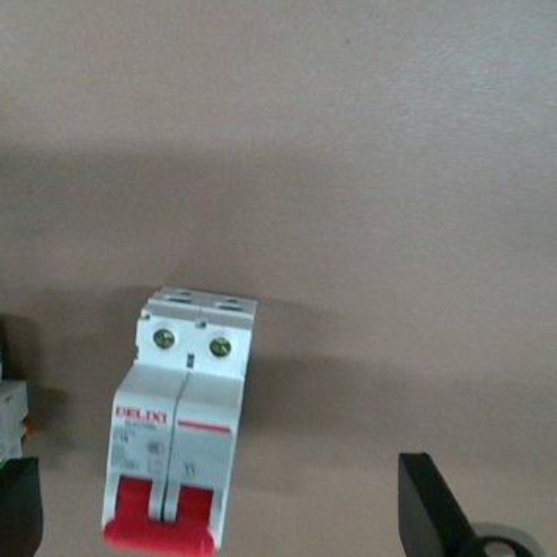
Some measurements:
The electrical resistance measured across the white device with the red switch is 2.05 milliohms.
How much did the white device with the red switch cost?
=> Can't tell from the photo.
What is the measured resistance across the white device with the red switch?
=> The measured resistance is 2.05 milliohms.
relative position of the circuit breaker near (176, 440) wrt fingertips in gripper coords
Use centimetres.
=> 1.3 cm left, 0.3 cm up and 1.0 cm forward.
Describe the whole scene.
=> A white two-pole circuit breaker with a red switch lies on a plain brownish surface. Part of another whitish object shows at the left edge, and dark gripper jaws reach in at the bottom corners. The upper part of the surface is empty, with soft shadows across it.
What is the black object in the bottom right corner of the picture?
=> It is part of the gripper, one of its dark jaws.
